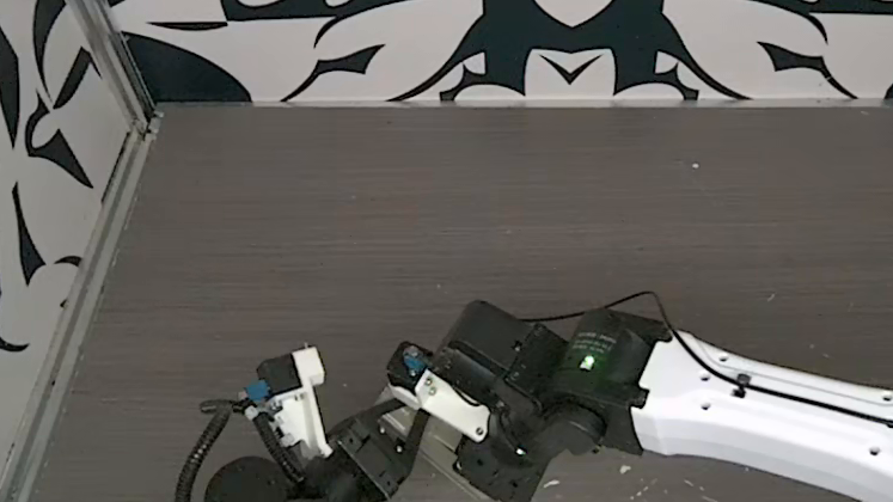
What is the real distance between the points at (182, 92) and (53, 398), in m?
0.45
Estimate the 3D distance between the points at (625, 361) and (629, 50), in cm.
73.0
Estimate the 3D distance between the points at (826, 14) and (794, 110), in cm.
13.6
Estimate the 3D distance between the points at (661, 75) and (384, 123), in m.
0.38
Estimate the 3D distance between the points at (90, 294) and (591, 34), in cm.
69.2
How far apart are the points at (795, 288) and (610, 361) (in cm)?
56.5
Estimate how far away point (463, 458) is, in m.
0.69
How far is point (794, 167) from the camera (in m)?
1.21
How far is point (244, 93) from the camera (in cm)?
125.6
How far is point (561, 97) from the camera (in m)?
1.27
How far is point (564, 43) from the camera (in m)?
1.20
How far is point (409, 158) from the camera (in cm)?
123.2
